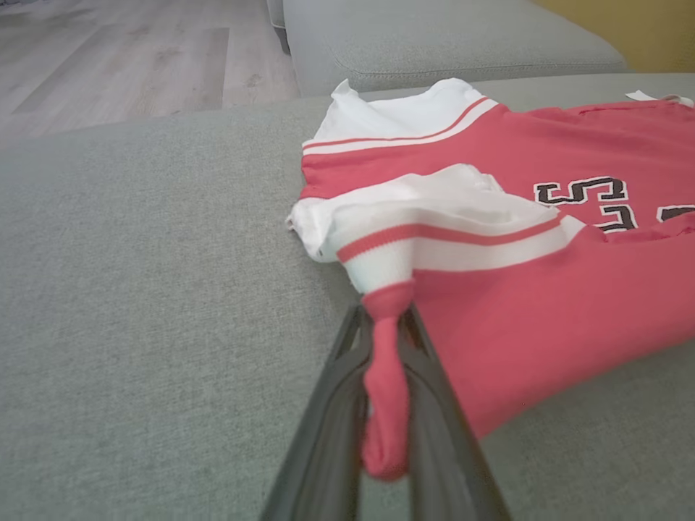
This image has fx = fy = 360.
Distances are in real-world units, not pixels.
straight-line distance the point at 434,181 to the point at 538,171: 9.0 centimeters
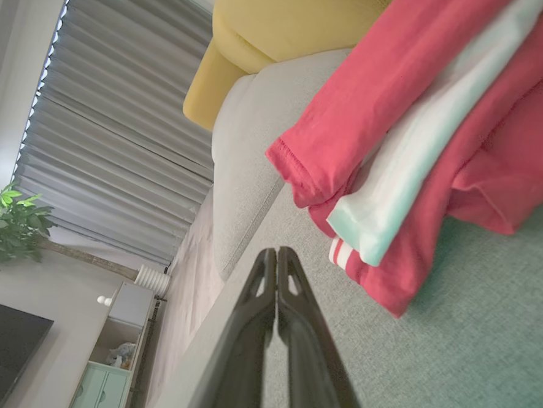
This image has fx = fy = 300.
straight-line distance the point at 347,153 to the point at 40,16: 403.1 centimeters
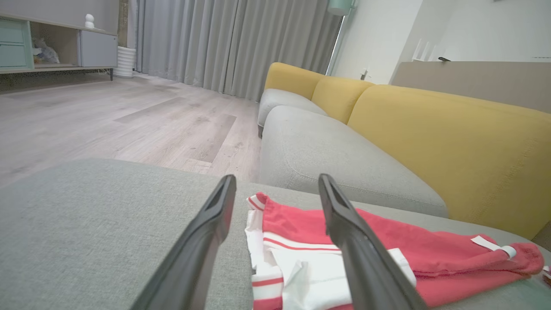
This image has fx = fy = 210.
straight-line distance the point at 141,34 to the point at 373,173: 382.9 centimeters
